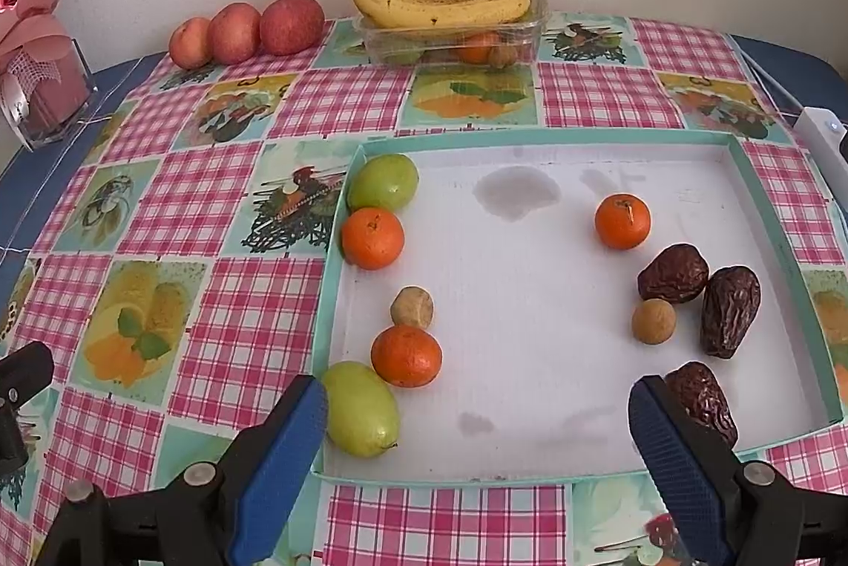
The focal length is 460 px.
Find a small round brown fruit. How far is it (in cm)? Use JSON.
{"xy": [652, 324], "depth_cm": 23.6}
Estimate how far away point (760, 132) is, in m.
0.347
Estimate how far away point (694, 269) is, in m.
0.242
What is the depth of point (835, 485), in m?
0.186
